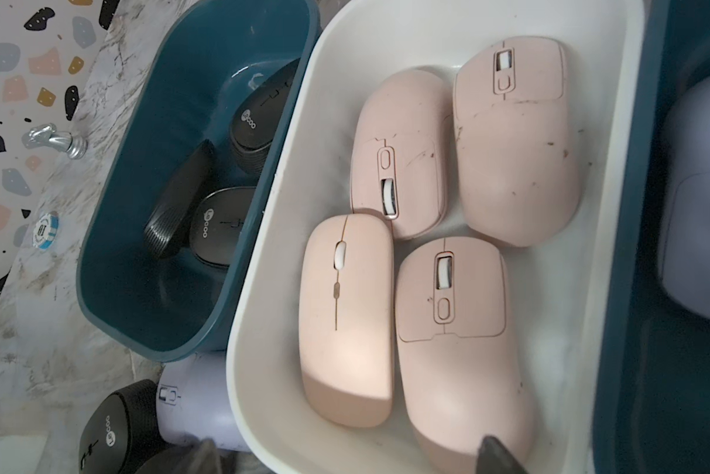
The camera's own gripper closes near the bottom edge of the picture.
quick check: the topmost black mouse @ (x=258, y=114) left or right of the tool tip I'd say left.
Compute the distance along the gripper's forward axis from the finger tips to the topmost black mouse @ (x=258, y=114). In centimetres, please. About 23.6cm.
